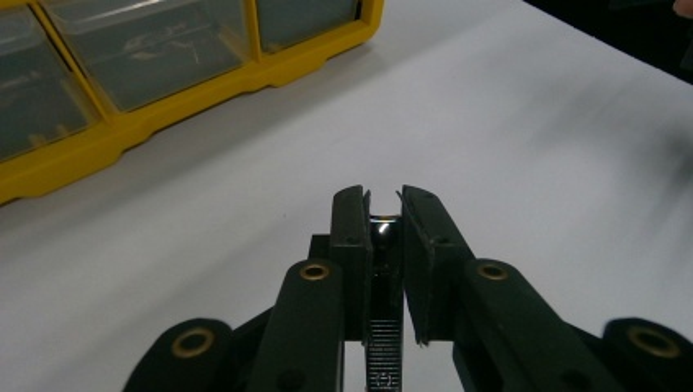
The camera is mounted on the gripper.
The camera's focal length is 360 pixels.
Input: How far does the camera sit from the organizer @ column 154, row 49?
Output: Close to 23.6 centimetres.
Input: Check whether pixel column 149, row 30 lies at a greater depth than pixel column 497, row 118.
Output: No.
